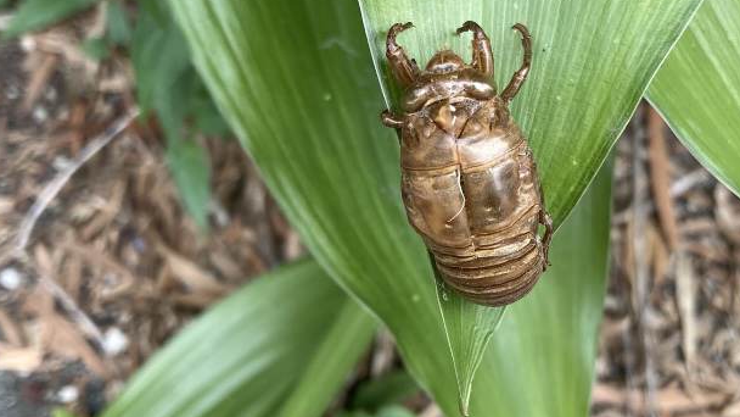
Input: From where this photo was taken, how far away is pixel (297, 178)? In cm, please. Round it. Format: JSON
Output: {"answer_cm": 18}
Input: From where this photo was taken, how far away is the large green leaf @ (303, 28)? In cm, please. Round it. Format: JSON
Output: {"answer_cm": 18}
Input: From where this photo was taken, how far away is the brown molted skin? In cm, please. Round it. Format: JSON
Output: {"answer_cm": 16}
